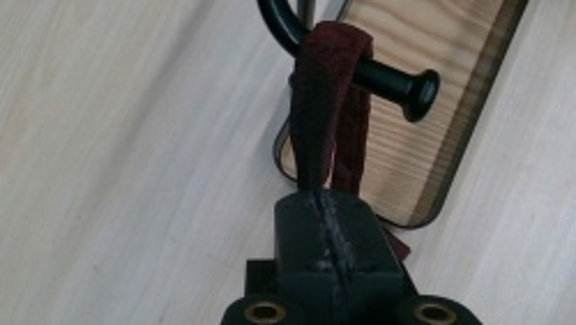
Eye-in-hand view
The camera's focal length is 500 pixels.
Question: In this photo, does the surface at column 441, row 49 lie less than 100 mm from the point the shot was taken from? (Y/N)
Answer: N.

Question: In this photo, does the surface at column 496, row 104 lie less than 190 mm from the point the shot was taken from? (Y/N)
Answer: N.

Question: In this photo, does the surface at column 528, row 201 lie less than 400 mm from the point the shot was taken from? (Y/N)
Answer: Y.

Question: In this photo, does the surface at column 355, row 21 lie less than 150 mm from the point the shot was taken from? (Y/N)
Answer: N.

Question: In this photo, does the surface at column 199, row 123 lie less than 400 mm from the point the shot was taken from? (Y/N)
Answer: Y.

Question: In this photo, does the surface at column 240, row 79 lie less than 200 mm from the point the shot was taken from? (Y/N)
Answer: N.

